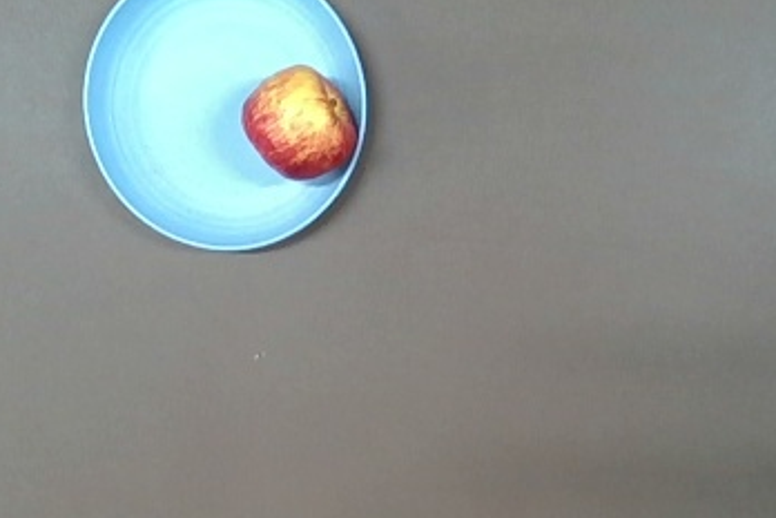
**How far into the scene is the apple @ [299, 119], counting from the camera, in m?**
0.553 m.

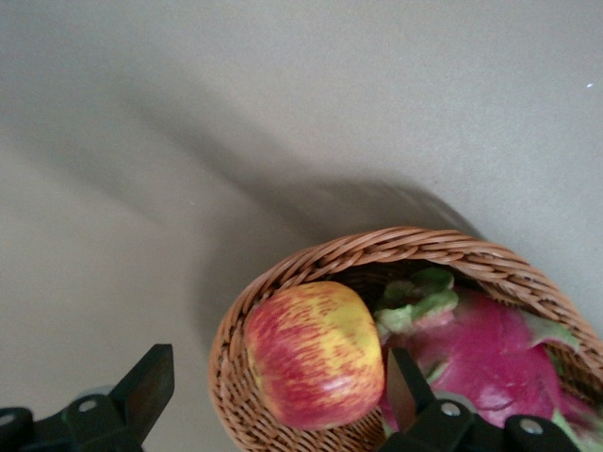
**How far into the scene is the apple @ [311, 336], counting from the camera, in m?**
0.164 m.

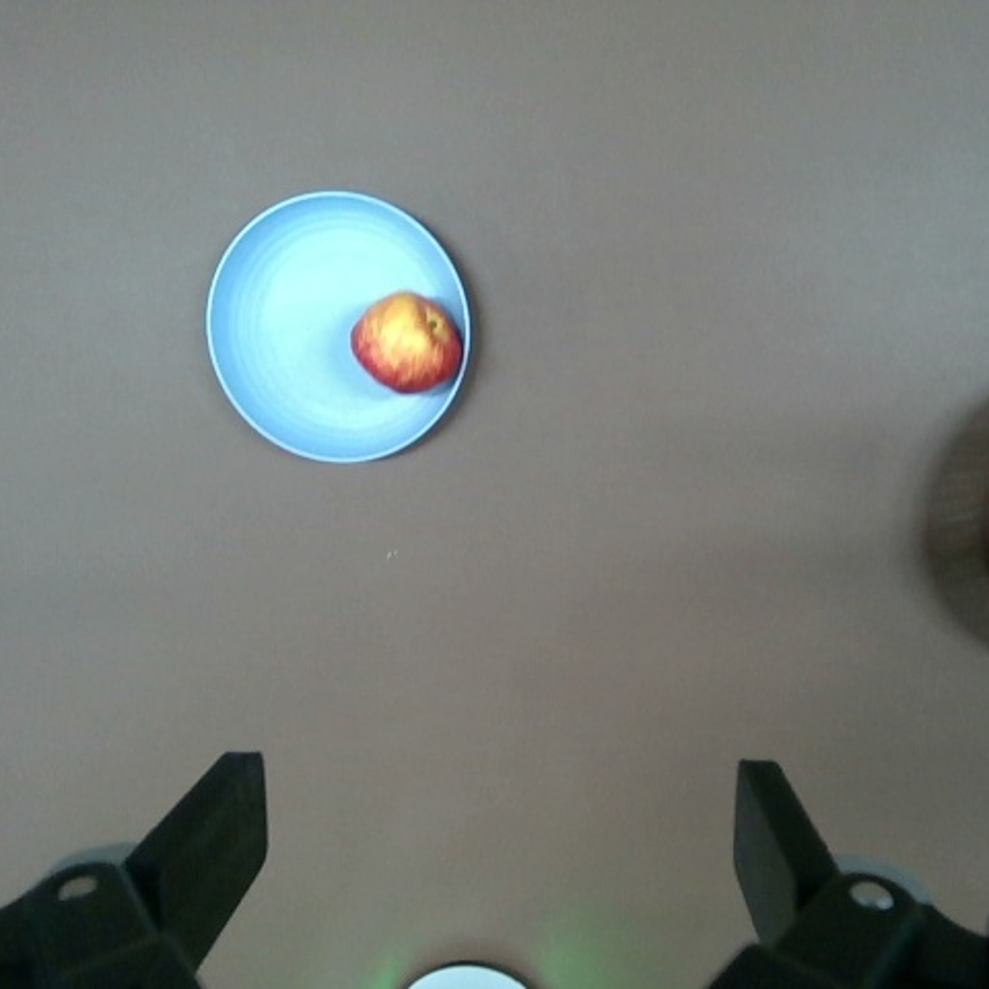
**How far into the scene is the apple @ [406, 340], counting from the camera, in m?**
0.547 m.

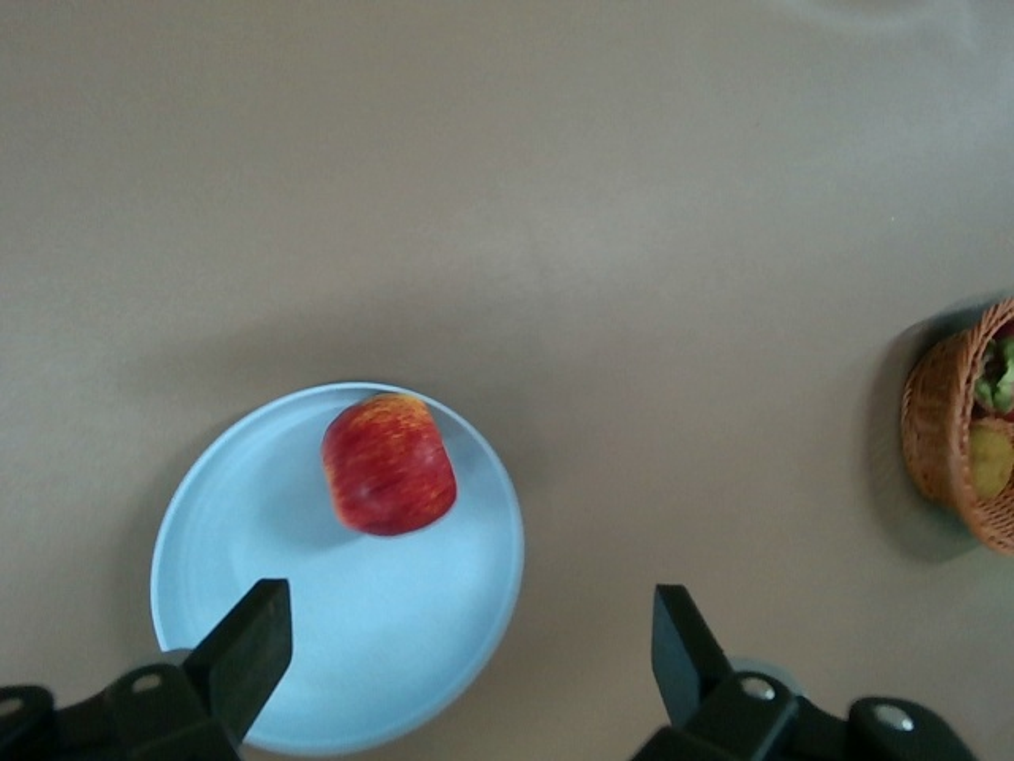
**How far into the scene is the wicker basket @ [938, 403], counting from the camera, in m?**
0.542 m.

